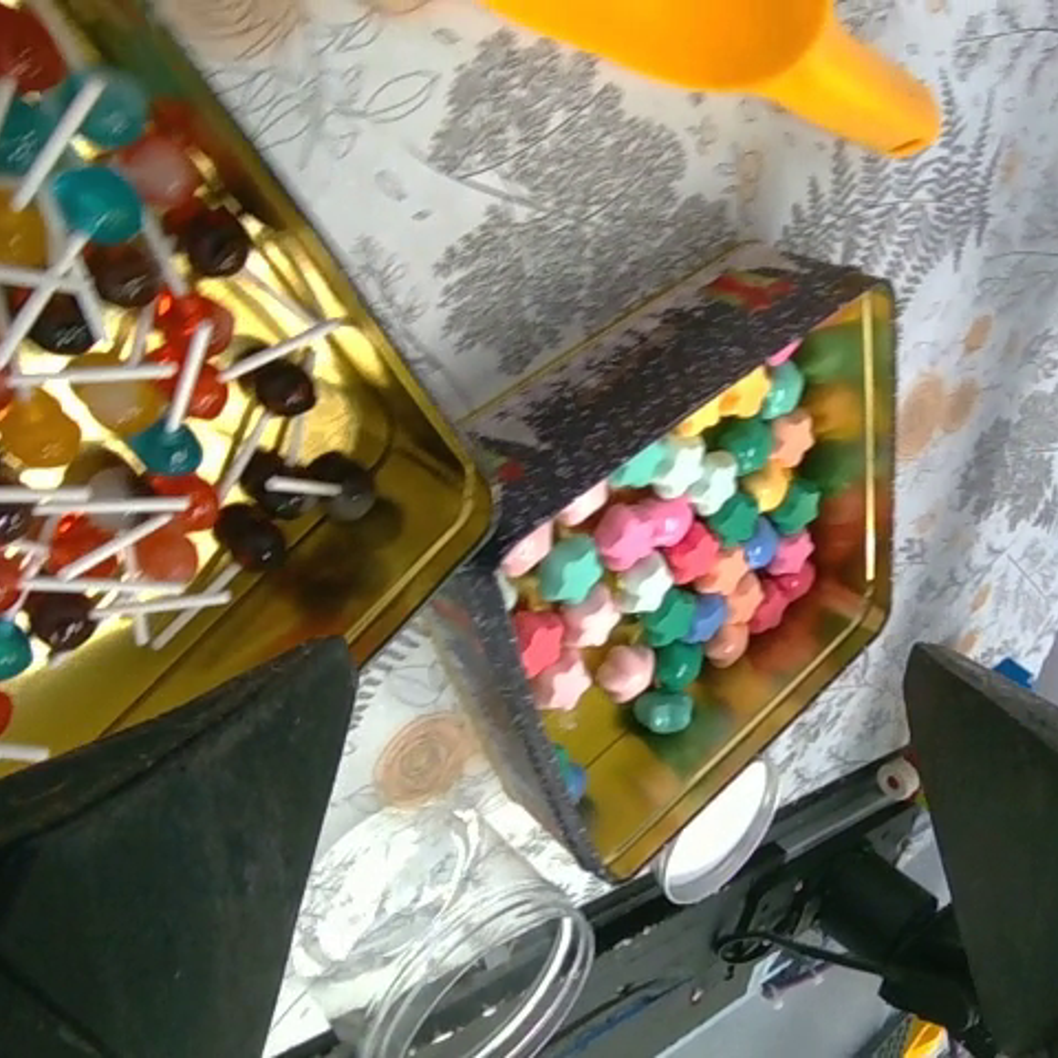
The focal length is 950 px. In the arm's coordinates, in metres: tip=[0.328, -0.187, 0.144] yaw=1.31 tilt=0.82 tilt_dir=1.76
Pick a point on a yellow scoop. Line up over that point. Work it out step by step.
Yellow scoop: pixel (770, 49)
Going straight down, the gripper lands at: (266, 423)
Error right in the image ≈ 0.138 m
Error up in the image ≈ 0.074 m
Image right, in the arm's axes = (cos(yaw), sin(yaw)) = (cos(1.31), sin(1.31)) = (0.258, 0.966)
Image up, in the arm's axes = (-sin(yaw), cos(yaw)) = (-0.966, 0.258)
Move = error right × image right + error up × image up = 0.138 × (0.258, 0.966) + 0.074 × (-0.966, 0.258) = (-0.036, 0.152) m
Target = tip + move = (0.328, -0.187) + (-0.036, 0.152) = (0.292, -0.035) m
Length of the move = √((-0.036)² + 0.152²) = 0.156 m
Lined up before the move (within 0.02 m)? 0.156 ≥ 0.02, so no
